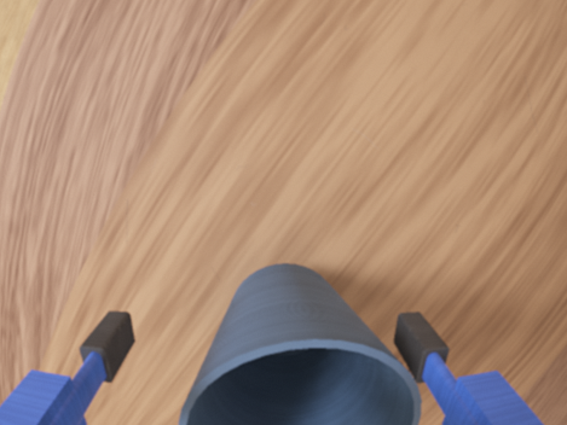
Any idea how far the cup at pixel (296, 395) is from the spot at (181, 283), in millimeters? About 92 mm.
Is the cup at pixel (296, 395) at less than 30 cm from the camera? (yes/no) yes
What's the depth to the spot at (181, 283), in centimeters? 20.0 cm, roughly.
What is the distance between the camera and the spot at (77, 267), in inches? 7.6 in, roughly.
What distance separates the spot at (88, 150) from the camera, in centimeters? Around 17.9 cm.
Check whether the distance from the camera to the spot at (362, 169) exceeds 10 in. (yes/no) no
